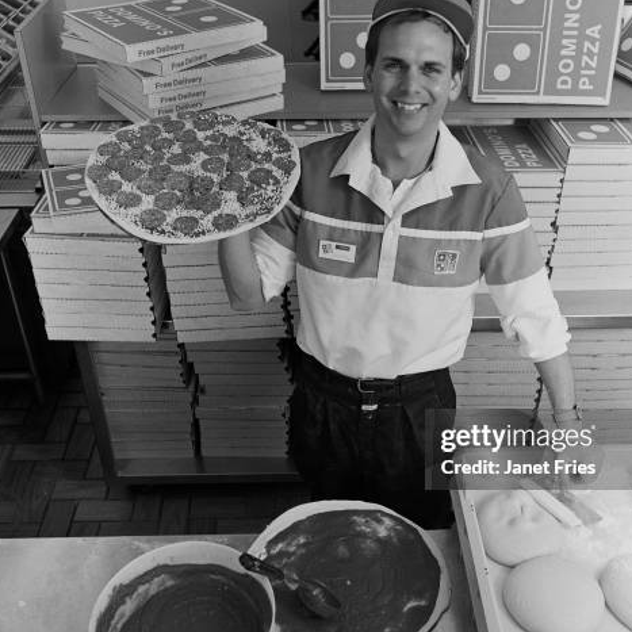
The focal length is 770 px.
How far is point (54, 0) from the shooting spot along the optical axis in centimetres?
259

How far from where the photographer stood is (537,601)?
1241 mm

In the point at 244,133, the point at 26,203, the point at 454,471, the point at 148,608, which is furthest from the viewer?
the point at 26,203

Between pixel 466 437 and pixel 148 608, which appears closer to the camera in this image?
pixel 148 608

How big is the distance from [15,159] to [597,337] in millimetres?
2309

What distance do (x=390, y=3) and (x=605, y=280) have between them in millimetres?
1386

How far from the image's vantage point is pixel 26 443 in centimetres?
330

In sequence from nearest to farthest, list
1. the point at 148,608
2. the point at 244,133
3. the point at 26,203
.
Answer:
the point at 148,608 → the point at 244,133 → the point at 26,203

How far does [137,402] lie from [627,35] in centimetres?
211

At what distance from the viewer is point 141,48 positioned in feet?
6.82

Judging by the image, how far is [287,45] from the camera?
5.92 metres

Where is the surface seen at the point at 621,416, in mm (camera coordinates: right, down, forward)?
(931, 305, 2306)

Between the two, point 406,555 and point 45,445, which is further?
point 45,445

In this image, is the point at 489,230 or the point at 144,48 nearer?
the point at 489,230

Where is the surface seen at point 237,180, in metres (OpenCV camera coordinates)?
(-0.17, -0.29, 1.66)

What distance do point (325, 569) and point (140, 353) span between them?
4.86 feet

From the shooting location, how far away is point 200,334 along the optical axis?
256cm

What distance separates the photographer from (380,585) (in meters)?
1.34

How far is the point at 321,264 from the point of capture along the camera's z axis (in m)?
1.75

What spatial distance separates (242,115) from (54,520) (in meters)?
1.68

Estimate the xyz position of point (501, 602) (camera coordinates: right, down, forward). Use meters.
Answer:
(0.31, 0.48, 1.28)

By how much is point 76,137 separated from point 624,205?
1.67m

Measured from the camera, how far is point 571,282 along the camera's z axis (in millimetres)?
2497
